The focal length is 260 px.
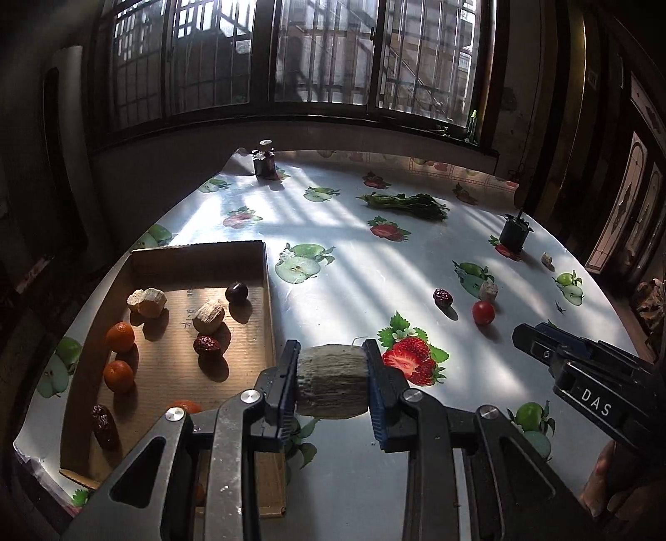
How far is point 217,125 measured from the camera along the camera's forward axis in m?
1.10

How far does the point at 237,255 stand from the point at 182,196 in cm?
143.0

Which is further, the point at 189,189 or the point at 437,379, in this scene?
the point at 189,189

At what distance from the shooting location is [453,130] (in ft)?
3.80

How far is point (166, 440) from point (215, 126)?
1497mm

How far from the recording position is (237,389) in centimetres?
20.1

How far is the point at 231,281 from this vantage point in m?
0.30

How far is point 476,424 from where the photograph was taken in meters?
0.06

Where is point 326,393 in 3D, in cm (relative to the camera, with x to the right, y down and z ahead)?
(-0.2, 4.4, 9.2)

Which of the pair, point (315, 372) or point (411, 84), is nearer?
point (315, 372)

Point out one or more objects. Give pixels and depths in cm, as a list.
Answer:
- dark round fruit (236, 291): 27.0 cm
- cardboard tray (266, 291): 27.5 cm
- desk (354, 266): 35.3 cm

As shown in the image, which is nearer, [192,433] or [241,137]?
[192,433]

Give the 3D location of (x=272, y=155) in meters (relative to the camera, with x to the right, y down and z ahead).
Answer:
(-0.155, -0.328, 0.604)

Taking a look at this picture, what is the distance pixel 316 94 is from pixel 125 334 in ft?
4.72

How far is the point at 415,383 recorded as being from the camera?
223mm

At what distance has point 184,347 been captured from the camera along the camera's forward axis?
0.733 ft

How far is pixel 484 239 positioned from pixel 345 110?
112.0 centimetres

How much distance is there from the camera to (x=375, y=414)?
0.08 m
